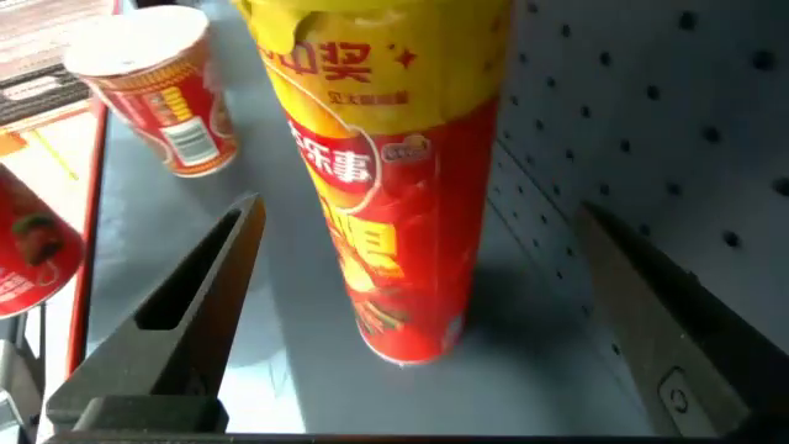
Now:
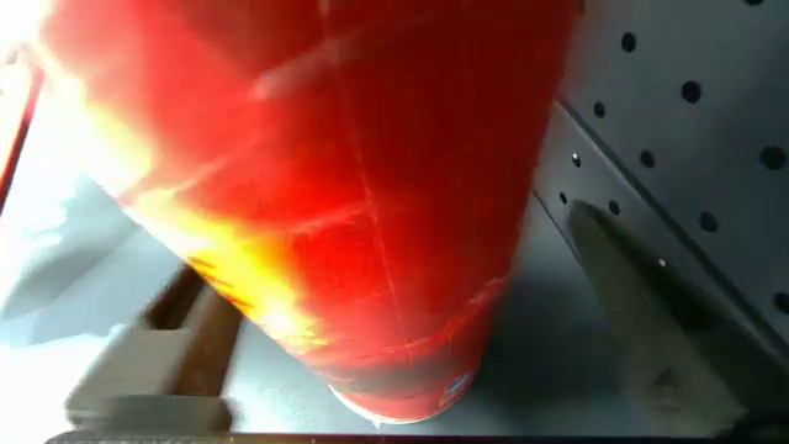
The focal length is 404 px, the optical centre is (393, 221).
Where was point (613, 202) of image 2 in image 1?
[544, 215]
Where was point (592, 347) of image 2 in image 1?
[538, 311]
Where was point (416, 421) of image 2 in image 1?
[426, 363]
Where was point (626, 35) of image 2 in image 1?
[538, 120]
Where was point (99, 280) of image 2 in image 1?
hidden
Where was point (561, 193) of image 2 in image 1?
[514, 211]
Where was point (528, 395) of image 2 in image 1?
[498, 343]
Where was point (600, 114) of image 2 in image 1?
[531, 161]
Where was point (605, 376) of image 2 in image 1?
[547, 328]
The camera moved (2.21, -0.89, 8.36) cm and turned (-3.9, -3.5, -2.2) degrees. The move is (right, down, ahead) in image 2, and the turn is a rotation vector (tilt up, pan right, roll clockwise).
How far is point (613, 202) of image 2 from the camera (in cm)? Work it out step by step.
In image 1: (544, 215)
Lens distortion: small
With the camera's turn undone = (544, 215) rotated by (3.9, 3.5, 2.2) degrees = (574, 193)
Shift in x = 574 − 613 = -39 px
Pixels from centre = 574 − 393 = 181 px
Depth = (focal length × move right − pixels from centre × move ahead) / shift = (404 × 2.21 − 181 × 8.36) / (-39) = (892.84 − 1513.16) / (-39) = -620.32 / (-39) = 15.9 cm
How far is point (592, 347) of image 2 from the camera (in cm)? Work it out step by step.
In image 1: (538, 311)
Lens distortion: small
With the camera's turn undone = (538, 311) rotated by (3.9, 3.5, 2.2) degrees = (561, 290)
Shift in y = 290 − 347 = -57 px
Pixels from centre = 290 − 221 = 69 px
Depth = (focal length × move down − pixels from centre × move ahead) / shift = (404 × (-0.89) − 69 × 8.36) / (-57) = (-359.56 − 576.84) / (-57) = -936.4 / (-57) = 16.4 cm
